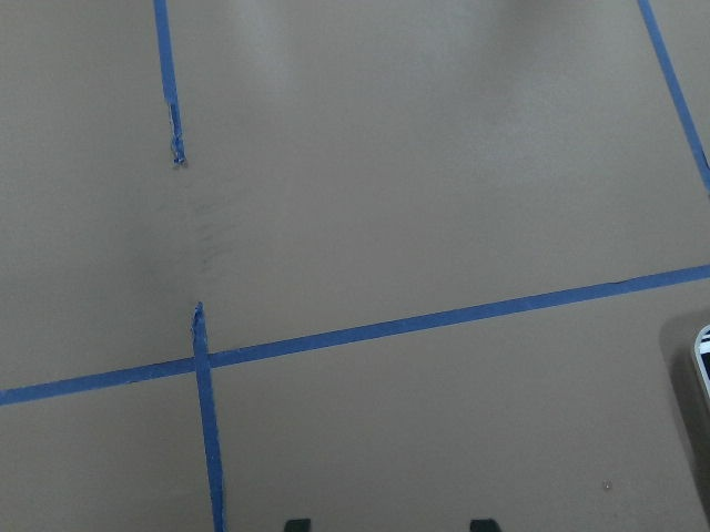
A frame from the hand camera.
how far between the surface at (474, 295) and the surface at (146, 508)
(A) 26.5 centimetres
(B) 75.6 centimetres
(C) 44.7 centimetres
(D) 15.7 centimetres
A
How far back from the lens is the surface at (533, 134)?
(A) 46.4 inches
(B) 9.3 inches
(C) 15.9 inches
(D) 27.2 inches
C
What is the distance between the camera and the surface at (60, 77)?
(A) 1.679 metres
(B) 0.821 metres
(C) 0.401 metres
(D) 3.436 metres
C
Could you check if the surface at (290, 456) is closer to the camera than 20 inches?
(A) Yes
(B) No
A
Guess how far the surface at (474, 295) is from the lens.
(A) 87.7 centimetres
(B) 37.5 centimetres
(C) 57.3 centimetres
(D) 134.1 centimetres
B
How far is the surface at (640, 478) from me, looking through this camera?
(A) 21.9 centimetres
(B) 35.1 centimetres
B
